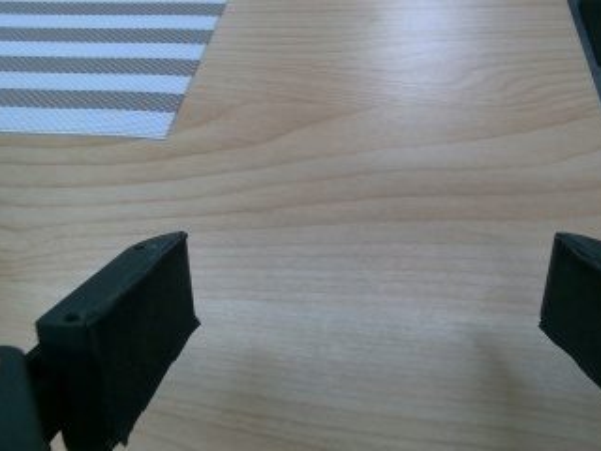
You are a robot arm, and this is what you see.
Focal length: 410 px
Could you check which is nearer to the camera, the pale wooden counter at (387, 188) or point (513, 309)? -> Point (513, 309), by the look of it.
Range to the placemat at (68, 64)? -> 0.200 metres, roughly.
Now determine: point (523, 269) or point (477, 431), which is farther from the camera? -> Point (523, 269) is further.
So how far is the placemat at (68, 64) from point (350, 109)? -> Around 0.136 metres.
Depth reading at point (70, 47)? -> About 0.207 metres from the camera.
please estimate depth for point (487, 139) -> It's 0.150 metres away.
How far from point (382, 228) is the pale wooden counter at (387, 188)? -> It's about 0.017 metres.
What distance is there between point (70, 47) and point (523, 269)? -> That's roughly 0.224 metres.
